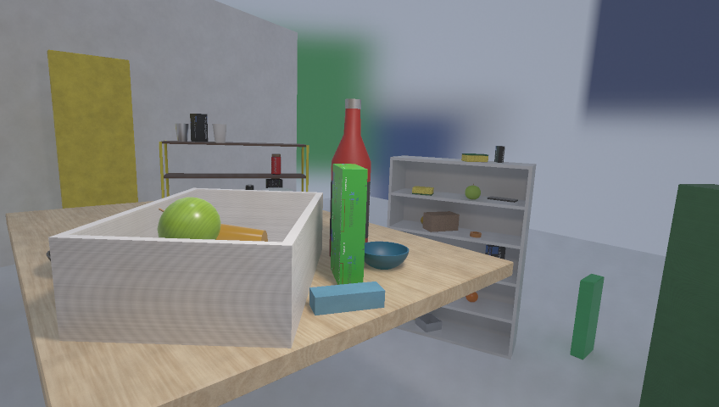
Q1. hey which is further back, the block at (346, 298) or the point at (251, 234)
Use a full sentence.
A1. Depth comparison of the block at (346, 298) and the point at (251, 234): the farther is the point at (251, 234).

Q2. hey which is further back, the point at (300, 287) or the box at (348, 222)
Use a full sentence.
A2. Depth comparison of the point at (300, 287) and the box at (348, 222): the farther is the box at (348, 222).

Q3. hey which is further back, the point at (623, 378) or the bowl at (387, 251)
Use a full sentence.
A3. Depth comparison of the point at (623, 378) and the bowl at (387, 251): the farther is the point at (623, 378).

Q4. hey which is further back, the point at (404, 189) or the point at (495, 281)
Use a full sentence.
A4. Depth comparison of the point at (404, 189) and the point at (495, 281): the farther is the point at (404, 189).

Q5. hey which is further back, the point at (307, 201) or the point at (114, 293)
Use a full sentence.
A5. Depth comparison of the point at (307, 201) and the point at (114, 293): the farther is the point at (307, 201).

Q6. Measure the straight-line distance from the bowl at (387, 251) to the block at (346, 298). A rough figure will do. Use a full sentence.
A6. The estimated distance from the block at (346, 298) to the bowl at (387, 251) is 24 cm.

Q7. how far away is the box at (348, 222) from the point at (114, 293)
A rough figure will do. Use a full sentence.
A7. Between the point at (114, 293) and the box at (348, 222), the distance is 31 cm.

